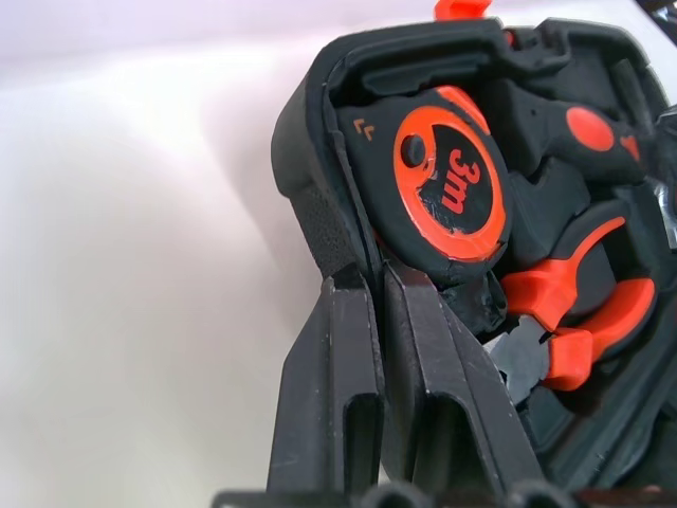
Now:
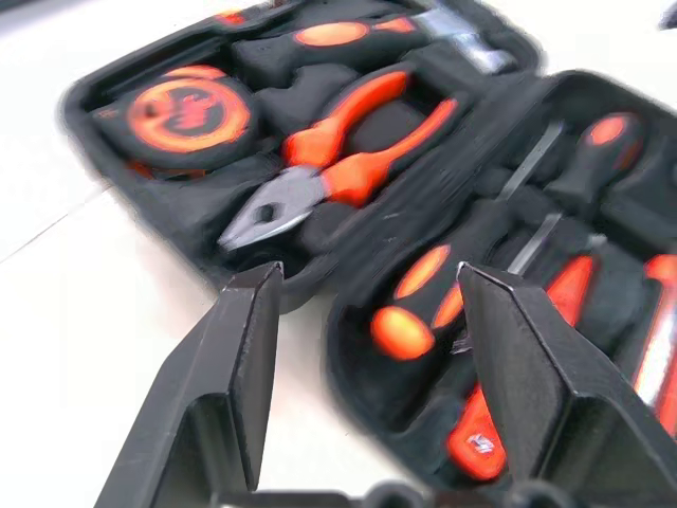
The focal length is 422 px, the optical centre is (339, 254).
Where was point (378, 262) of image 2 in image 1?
hidden
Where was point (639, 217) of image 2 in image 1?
out of view
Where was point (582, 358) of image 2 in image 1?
on the gripper
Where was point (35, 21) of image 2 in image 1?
out of view
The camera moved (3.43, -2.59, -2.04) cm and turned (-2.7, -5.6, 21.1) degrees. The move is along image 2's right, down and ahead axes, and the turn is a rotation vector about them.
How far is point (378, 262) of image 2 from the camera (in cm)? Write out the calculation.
Same point in image 1: hidden, so can't triangulate
Depth by eye ≈ 16.0 cm
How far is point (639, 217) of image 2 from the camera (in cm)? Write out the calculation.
Same point in image 1: out of view, so can't triangulate
Depth by eye ≈ 18.8 cm
